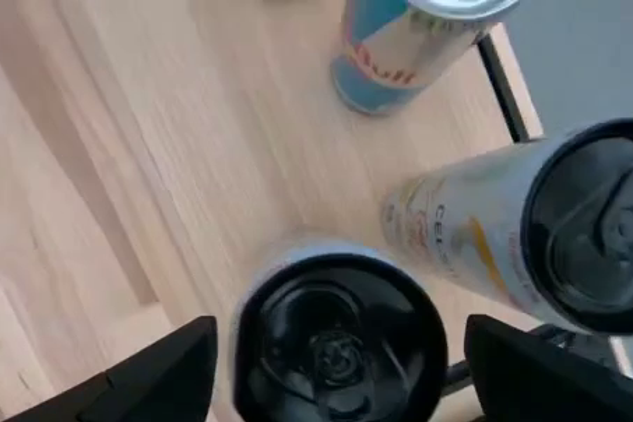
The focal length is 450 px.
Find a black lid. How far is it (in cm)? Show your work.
Pixel: (629, 210)
Edges: (630, 120), (630, 331)
Span in the image = 331 - 120 = 211 px
Real span ≈ 5.4 cm
Depth = focal length × real span / span in the image = 450 × 5.4 / 211 = 11.5 cm
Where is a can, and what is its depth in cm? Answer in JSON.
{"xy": [405, 37], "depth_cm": 14.8}
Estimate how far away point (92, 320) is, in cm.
30.6
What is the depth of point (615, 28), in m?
1.112
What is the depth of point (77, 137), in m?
0.295
